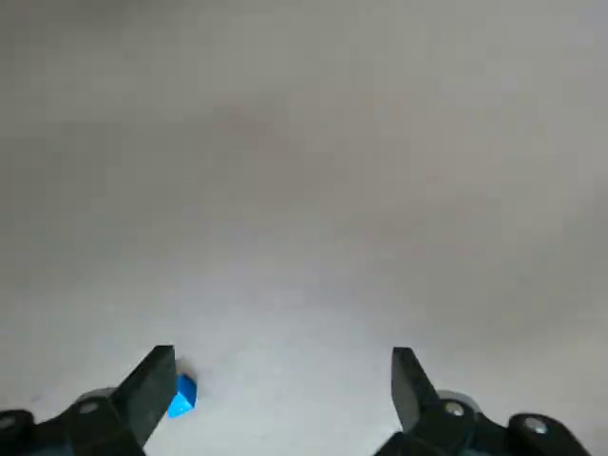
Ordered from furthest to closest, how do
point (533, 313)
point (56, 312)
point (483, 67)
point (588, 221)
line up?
1. point (533, 313)
2. point (588, 221)
3. point (56, 312)
4. point (483, 67)

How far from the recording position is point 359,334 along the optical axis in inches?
12.05

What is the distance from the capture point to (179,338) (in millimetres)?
283

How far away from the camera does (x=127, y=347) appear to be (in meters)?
0.280

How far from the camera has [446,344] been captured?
1.057 feet

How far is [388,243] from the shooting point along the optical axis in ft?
0.924

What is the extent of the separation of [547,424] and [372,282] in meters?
0.205

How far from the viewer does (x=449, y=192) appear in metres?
0.272

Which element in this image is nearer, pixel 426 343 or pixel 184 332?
pixel 184 332

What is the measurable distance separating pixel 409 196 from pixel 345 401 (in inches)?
7.51

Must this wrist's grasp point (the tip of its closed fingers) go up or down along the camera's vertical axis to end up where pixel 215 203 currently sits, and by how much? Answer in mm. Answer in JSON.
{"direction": "up", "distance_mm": 71}

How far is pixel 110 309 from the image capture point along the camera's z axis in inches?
10.56

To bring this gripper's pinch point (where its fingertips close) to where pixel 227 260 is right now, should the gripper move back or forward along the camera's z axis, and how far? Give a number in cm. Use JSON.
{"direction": "forward", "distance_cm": 11.2}

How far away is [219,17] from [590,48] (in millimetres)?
244

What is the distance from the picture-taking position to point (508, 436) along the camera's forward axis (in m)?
0.091

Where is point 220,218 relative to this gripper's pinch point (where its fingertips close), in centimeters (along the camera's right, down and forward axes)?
(-5.1, -6.1, 10.0)

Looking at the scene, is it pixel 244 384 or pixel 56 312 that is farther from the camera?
pixel 244 384

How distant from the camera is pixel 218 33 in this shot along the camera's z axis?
21.1 centimetres

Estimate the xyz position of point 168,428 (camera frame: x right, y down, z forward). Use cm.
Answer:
(-11.6, 16.6, 31.0)

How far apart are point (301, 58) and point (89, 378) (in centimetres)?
28.1

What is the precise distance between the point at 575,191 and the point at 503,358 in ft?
0.523

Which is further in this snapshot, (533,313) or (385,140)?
(533,313)

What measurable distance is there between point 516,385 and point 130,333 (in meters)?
0.349

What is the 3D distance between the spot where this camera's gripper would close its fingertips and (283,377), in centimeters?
16.9

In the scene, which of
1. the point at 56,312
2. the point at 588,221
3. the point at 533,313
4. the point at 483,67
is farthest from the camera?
the point at 533,313

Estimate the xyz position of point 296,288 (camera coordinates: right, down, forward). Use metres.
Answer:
(-0.007, 0.042, 0.284)

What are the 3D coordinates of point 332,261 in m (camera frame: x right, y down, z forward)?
(0.020, 0.022, 0.281)
